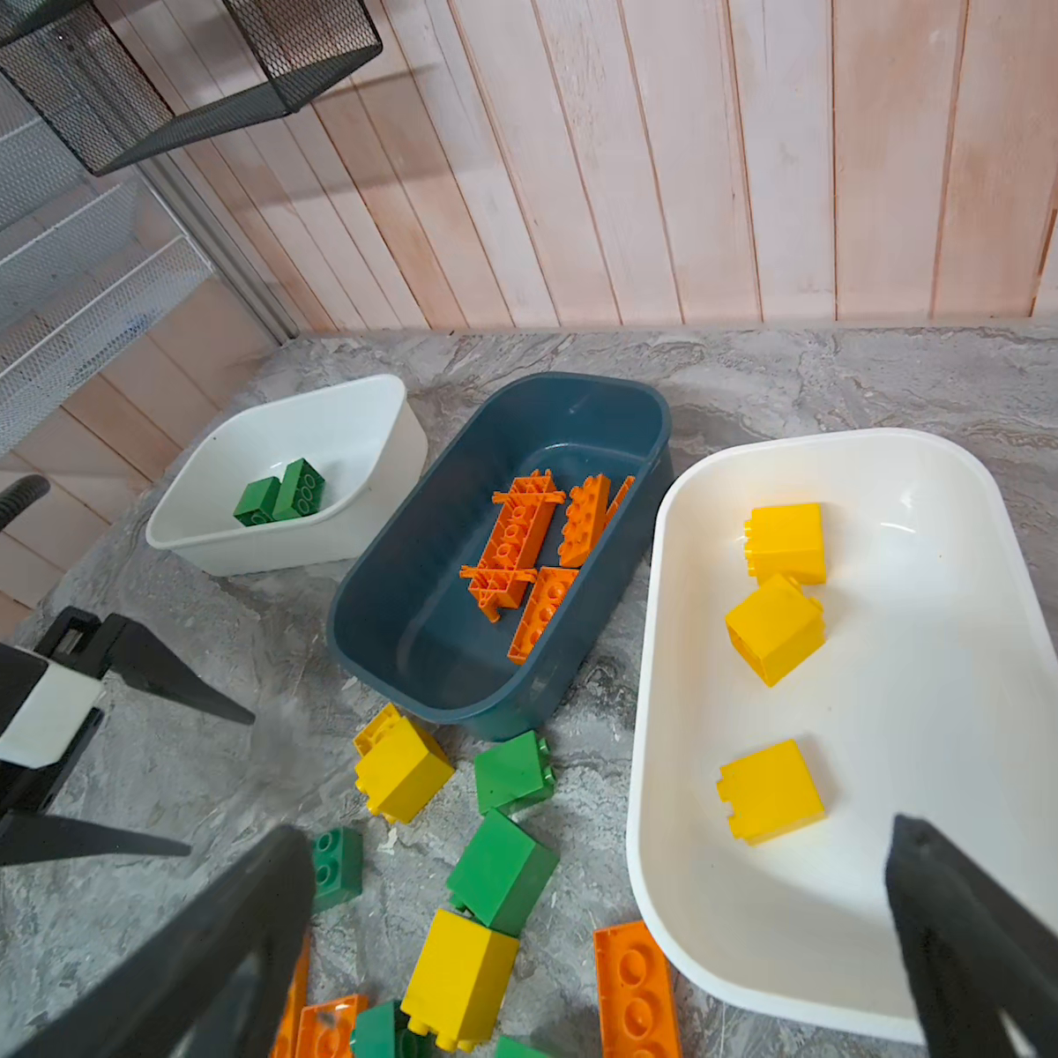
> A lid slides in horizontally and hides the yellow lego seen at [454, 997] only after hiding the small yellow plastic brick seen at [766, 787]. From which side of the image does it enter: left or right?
Right
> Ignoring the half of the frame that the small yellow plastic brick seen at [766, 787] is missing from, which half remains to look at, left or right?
Right
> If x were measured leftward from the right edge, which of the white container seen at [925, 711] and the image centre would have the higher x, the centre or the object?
The centre
